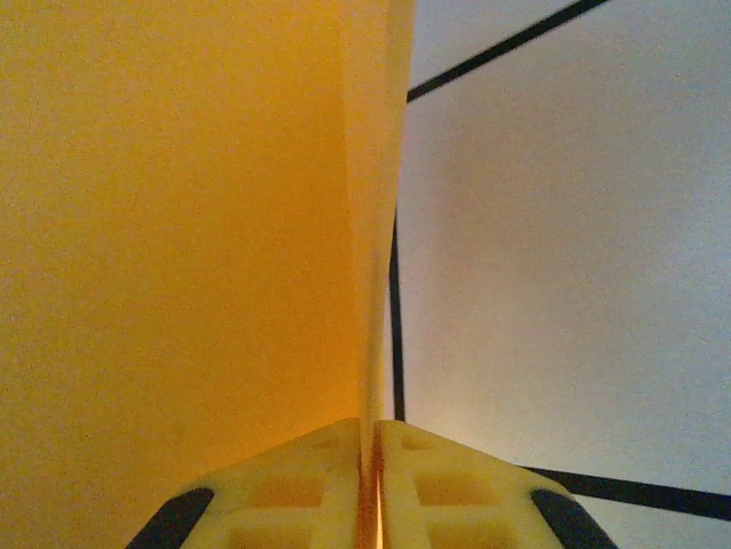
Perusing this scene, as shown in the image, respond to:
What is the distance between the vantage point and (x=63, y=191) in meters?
0.14

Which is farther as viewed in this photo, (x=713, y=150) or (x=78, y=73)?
(x=78, y=73)

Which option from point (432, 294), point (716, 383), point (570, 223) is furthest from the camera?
point (432, 294)

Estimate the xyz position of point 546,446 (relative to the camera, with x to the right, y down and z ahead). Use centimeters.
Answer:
(3.8, 3.6, 9.4)

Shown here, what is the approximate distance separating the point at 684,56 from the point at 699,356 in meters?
0.06

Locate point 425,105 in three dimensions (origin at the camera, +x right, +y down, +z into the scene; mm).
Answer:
(18, -49, 128)

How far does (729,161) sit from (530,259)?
39 millimetres

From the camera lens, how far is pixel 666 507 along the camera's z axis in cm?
7.9

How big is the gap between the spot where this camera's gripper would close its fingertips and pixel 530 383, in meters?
0.04

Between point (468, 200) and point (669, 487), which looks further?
point (468, 200)

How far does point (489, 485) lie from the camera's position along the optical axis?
67 millimetres

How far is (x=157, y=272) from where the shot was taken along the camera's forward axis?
0.14 meters

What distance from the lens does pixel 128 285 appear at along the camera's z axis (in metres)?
0.14

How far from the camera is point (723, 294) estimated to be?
77 millimetres

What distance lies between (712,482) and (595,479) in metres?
0.02

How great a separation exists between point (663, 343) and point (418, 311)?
0.06 m

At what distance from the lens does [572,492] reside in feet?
0.29

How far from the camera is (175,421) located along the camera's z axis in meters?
0.14

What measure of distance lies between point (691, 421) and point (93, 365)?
15.7cm

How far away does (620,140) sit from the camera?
0.09 metres

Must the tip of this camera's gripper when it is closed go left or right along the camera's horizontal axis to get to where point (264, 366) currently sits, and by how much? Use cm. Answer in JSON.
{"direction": "left", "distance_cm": 3.2}

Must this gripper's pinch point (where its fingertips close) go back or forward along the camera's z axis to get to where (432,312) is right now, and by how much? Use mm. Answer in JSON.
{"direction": "forward", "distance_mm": 25}

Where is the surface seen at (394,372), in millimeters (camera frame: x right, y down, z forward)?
(9, 26, 124)

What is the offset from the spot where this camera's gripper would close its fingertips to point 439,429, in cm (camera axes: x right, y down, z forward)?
(1.8, 0.4, 1.9)

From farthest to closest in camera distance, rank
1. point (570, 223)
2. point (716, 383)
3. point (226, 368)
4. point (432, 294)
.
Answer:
1. point (226, 368)
2. point (432, 294)
3. point (570, 223)
4. point (716, 383)

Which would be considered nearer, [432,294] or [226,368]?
[432,294]

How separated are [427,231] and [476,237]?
15 millimetres
